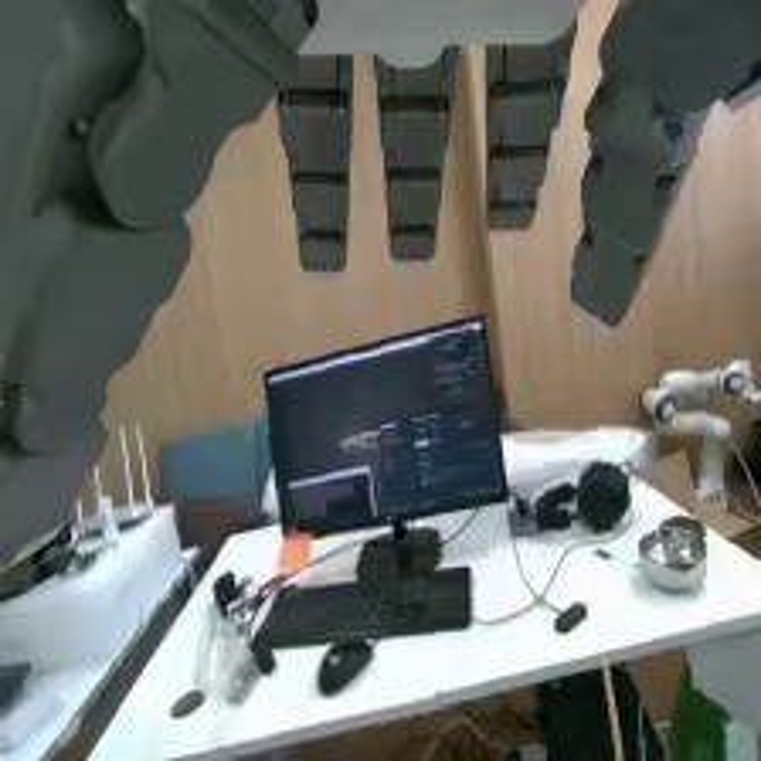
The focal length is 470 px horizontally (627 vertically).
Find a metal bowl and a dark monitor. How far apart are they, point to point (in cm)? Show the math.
Metal bowl: at (674, 555), depth: about 81.7 cm
Dark monitor: at (402, 429), depth: about 108.8 cm
Gap across the image: about 49.3 cm
Depth gap = 108.8 - 81.7 = 27.1 cm
Straight-line distance = sqrt(gap across the image^2 + depth gap^2) = sqrt(49.3^2 + 27.1^2) = 56.3 cm
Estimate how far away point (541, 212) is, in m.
2.550
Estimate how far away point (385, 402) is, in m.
1.095
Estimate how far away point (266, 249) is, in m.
2.772
